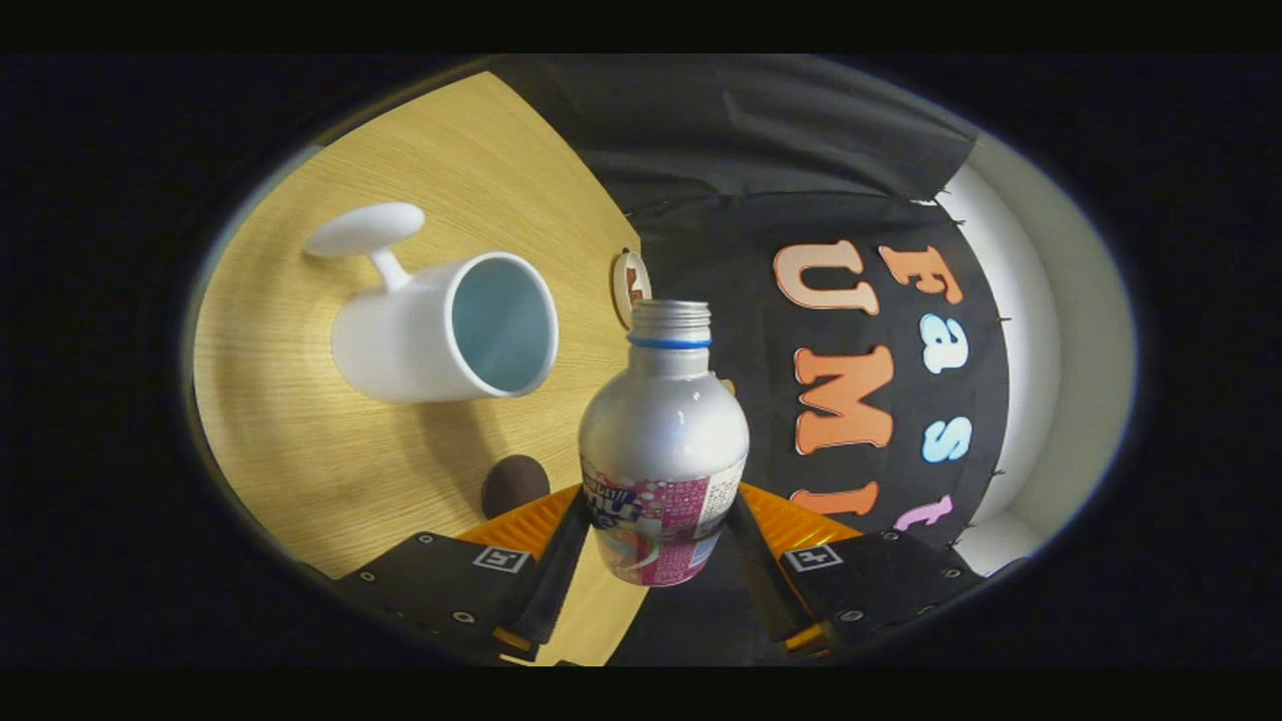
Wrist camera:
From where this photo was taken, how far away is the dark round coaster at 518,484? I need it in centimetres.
Roughly 26.0cm from the viewpoint.

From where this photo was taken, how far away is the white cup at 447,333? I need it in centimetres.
Roughly 9.3cm from the viewpoint.

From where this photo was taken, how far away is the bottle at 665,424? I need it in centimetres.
Roughly 9.2cm from the viewpoint.

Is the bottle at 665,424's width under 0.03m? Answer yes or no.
no

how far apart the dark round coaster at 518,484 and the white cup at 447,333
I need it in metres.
It comes to 0.217m.

